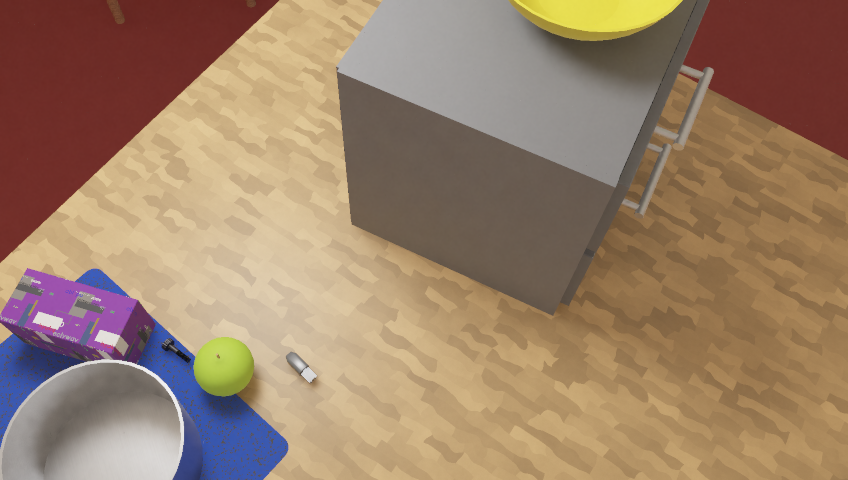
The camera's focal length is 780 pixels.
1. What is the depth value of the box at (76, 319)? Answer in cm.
81.8
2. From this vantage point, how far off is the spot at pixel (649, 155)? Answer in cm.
102.9
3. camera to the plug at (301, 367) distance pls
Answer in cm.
86.3
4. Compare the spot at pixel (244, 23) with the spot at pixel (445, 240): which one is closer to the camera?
spot at pixel (445, 240)
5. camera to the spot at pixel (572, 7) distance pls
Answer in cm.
75.1
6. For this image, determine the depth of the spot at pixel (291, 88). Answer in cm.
105.8
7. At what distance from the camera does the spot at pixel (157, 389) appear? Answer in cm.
82.5
